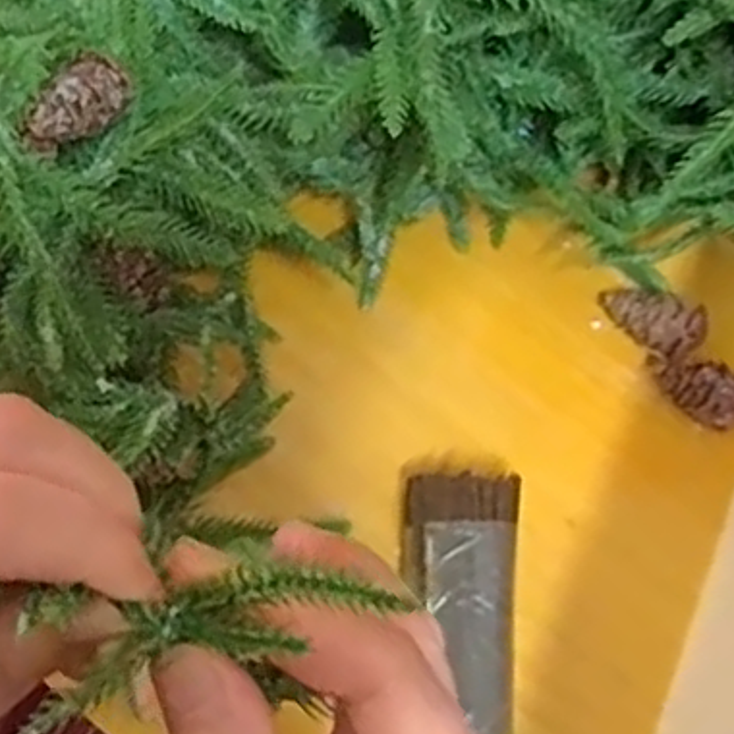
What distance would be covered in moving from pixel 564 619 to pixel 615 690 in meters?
0.028

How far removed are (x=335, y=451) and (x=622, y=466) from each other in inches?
4.18

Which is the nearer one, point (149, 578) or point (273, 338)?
point (149, 578)

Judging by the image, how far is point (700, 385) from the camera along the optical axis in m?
0.425

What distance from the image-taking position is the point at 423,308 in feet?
1.433

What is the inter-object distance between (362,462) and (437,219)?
4.14 inches

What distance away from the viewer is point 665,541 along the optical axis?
16.47 inches

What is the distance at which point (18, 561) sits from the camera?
0.170 metres

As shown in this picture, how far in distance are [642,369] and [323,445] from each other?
126 millimetres

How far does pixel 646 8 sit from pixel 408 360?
147 mm

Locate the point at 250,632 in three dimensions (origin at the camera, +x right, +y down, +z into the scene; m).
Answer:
(-0.021, 0.046, 0.187)

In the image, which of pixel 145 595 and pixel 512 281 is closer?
pixel 145 595

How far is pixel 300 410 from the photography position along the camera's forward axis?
413 mm

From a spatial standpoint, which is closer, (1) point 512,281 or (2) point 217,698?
(2) point 217,698

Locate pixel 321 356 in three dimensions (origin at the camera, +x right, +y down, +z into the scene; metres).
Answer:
(-0.019, -0.004, 0.423)

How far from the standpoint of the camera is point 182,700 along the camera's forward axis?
19.1cm

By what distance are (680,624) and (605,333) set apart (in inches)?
4.39

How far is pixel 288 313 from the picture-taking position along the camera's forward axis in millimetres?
423

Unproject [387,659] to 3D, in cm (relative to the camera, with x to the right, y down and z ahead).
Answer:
(0.3, 5.2, 19.5)

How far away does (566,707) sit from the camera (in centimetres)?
38.9

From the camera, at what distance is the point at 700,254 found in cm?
47.4
